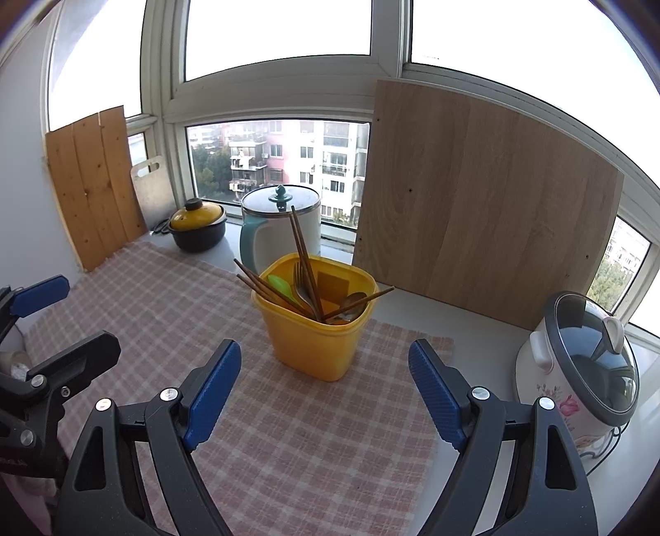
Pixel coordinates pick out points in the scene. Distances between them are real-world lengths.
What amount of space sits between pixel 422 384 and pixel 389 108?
1.479ft

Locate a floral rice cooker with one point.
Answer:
(582,366)

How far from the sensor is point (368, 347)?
403 millimetres

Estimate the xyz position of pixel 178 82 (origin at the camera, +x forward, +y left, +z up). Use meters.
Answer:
(0.515, 0.454, 0.595)

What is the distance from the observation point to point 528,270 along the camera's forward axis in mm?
381

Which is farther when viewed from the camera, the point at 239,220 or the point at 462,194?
the point at 239,220

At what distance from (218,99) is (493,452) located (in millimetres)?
768

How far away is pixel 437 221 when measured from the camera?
432mm

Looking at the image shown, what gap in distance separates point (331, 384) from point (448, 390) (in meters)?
0.300

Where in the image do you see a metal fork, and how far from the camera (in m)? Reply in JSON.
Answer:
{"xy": [300, 284], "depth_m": 0.366}

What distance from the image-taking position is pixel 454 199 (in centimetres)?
40.1

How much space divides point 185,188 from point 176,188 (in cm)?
3.2

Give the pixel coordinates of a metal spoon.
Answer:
(354, 297)

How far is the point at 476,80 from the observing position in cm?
32.6

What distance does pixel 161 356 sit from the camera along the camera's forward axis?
14.01 inches

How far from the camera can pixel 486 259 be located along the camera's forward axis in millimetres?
416

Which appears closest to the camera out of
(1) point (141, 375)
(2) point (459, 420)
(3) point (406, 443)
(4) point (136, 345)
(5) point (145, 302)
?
(2) point (459, 420)

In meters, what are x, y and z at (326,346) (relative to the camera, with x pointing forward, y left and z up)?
(0.281, -0.001, -0.082)

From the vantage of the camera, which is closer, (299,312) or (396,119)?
(299,312)

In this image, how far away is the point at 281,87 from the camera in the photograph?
17.47 inches

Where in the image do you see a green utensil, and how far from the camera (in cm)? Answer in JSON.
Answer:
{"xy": [280, 286], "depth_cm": 33.7}
